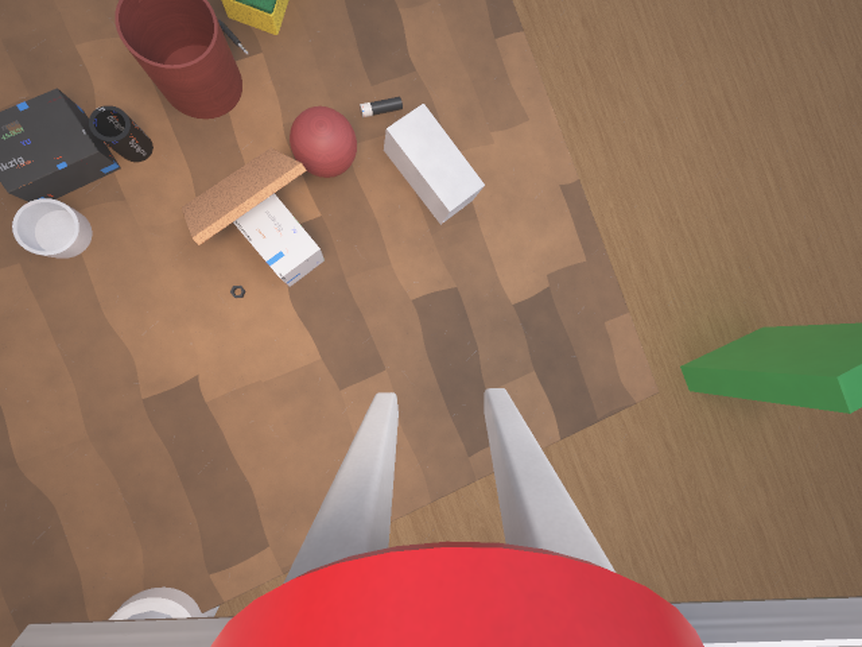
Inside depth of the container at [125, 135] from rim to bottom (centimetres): 4
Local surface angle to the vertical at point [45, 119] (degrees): 90
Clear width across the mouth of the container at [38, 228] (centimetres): 5
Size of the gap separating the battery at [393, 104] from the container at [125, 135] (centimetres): 23
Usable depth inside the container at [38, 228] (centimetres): 2
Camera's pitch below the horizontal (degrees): 79
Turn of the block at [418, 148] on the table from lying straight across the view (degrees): 51
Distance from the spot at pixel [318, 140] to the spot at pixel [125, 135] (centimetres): 19
